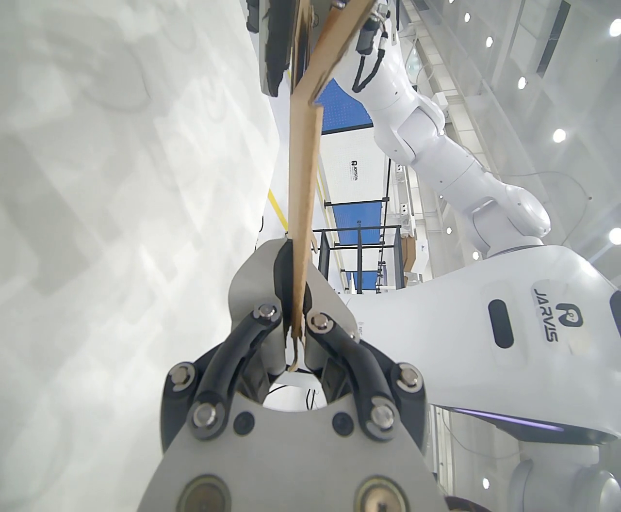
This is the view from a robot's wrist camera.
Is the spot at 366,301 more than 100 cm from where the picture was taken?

No.

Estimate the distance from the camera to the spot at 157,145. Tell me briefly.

Looks like 23.6 cm.

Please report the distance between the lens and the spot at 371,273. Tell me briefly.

Approximately 464.3 cm.

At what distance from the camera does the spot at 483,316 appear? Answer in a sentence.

Its depth is about 33.7 cm.

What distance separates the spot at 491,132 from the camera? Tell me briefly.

412.9 cm.

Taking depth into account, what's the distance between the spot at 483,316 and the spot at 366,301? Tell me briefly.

About 21.4 cm.

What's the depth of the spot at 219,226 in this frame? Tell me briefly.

Maybe 35.0 cm.

